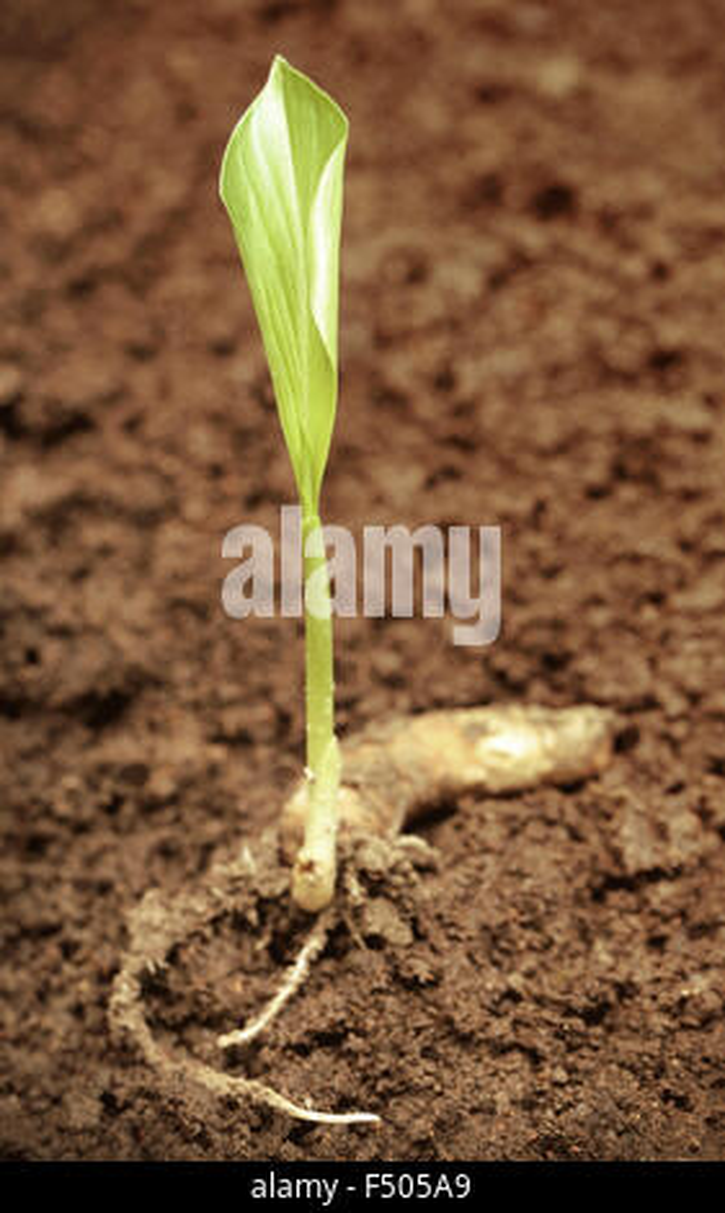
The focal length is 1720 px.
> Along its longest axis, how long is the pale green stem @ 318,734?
It measures roughly 0.060 m.
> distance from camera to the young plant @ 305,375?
About 0.242 m from the camera.
